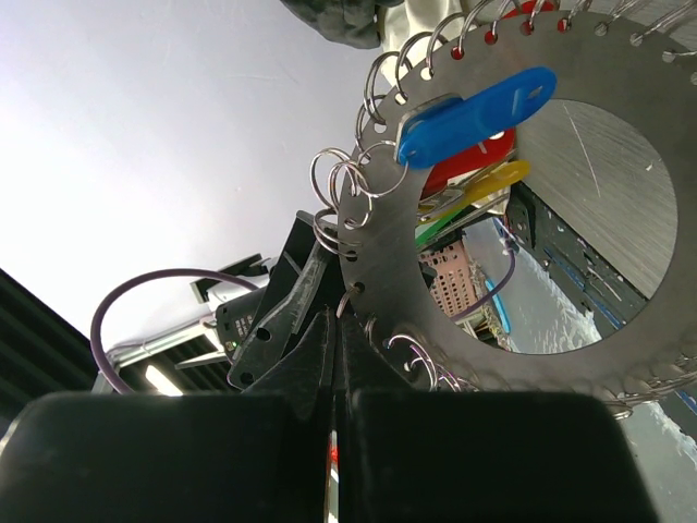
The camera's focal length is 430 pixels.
Question: how far is pixel 424,308 from pixel 105,106 in real life
A: 75.0 cm
B: 360.8 cm
C: 164.5 cm
Answer: A

Question: Please give distance of pixel 105,61 from pixel 135,214.
A: 27.5 cm
B: 17.3 cm
C: 10.9 cm
D: 43.7 cm
Answer: A

Question: Let me know the depth of pixel 105,61.
A: 113.7 cm
B: 66.3 cm
Answer: B

Question: Pixel 135,214 or pixel 424,308, which one's closer?
A: pixel 424,308
B: pixel 135,214
Answer: A

Question: What's the z-distance of pixel 412,140 from the camera?
A: 7.1 cm
B: 13.1 cm
Answer: B

Question: Of pixel 105,106 and pixel 630,391, which is a longer way from the camera?
A: pixel 105,106
B: pixel 630,391
Answer: A

Question: How far is pixel 66,252 from where the picture was taken?
A: 84.9 cm
B: 147.3 cm
Answer: A

